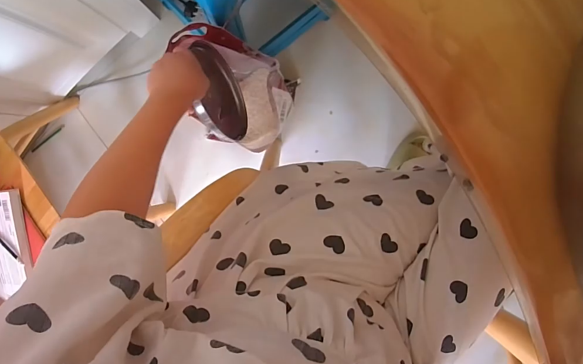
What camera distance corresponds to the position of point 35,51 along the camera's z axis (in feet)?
1.959

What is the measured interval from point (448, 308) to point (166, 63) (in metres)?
0.438

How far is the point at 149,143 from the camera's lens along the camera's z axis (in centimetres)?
33.4

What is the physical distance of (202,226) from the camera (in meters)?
0.551

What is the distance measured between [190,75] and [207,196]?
0.662 feet

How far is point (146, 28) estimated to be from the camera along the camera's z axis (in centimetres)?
89.0

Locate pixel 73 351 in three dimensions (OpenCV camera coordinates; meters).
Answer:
(-0.105, 0.085, 0.141)

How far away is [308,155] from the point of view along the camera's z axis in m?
0.954

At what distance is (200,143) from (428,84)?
0.804m

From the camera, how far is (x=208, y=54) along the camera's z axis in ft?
1.844

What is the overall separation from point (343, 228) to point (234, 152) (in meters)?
0.599

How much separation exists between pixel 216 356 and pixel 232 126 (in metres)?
0.433

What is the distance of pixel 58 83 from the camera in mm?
769

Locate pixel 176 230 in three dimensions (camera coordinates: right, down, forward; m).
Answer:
(-0.178, 0.075, 0.540)

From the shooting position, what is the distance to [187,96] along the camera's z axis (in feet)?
1.295

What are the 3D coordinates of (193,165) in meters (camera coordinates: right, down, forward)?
(-0.260, -0.045, 0.936)

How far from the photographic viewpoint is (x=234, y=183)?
1.836 ft
